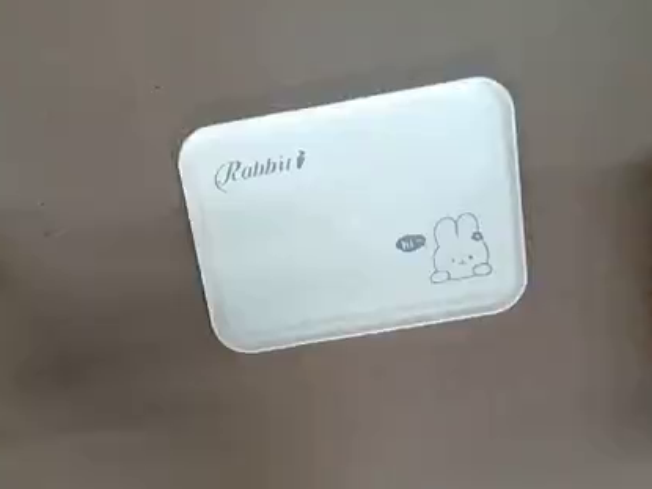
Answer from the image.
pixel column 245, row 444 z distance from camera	0.618 metres
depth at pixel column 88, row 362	0.593 metres
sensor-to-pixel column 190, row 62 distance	0.550 metres
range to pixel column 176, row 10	0.542 metres
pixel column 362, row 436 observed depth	0.624 metres
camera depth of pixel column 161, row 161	0.563 metres
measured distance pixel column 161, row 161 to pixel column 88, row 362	0.217 metres
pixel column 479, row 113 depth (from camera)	0.571 metres
